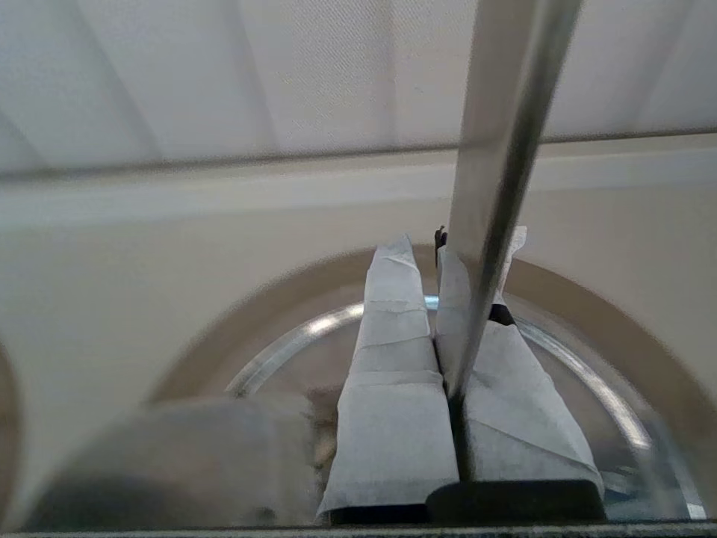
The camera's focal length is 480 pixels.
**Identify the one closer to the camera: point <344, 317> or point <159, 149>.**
Between point <344, 317> and point <159, 149>, the one that comes first in depth is point <344, 317>.

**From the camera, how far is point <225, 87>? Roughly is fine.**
Point <225, 87> lies at roughly 285 mm from the camera.

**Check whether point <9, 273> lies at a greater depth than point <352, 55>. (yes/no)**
Yes

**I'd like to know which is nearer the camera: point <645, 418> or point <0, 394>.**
Of point <645, 418> and point <0, 394>, the camera is closer to point <645, 418>.

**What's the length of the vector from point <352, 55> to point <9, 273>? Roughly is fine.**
As the crow flies, point <352, 55> to point <9, 273> is 257 mm.

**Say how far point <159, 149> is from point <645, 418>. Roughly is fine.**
The distance of point <159, 149> from point <645, 418> is about 327 mm.

